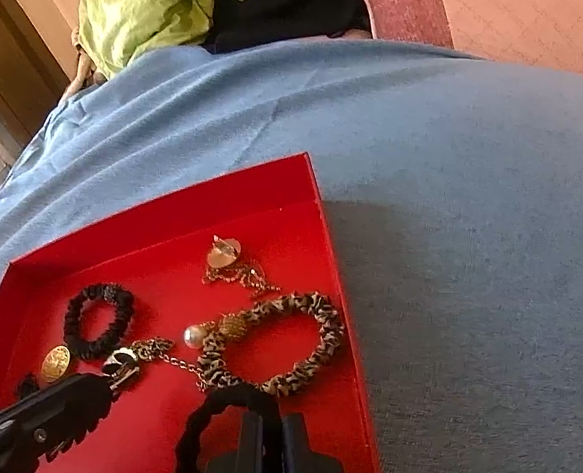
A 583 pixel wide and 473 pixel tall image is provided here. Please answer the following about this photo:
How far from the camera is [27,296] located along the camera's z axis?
0.812 feet

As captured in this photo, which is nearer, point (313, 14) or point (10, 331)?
point (10, 331)

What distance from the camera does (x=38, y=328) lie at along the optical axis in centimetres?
22.4

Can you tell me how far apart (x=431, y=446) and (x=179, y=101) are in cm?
39.7

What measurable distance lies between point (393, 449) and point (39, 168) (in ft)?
1.71

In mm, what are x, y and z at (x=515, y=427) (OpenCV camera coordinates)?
(89, 68, 117)

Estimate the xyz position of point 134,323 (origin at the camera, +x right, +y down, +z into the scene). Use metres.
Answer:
(-0.090, 0.047, 0.203)

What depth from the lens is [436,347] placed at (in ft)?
0.50

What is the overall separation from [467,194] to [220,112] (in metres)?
0.26

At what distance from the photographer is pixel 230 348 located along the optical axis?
17.3 cm

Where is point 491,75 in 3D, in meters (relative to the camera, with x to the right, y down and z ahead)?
(0.202, -0.176, 0.332)

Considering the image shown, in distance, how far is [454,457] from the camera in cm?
11.7

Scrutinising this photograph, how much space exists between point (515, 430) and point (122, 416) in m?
0.18

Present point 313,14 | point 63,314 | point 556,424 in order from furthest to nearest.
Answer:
point 313,14 > point 63,314 > point 556,424

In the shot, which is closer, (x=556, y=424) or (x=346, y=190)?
(x=556, y=424)

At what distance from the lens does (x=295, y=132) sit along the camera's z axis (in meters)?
0.31

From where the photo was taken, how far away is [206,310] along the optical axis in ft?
0.65

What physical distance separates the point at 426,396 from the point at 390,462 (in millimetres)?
31

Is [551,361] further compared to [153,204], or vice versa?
[153,204]

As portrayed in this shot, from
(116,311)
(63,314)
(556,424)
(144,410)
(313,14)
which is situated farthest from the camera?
(313,14)

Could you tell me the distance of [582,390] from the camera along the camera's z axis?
117mm

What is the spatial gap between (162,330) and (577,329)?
20.9cm

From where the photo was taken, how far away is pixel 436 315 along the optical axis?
0.16m
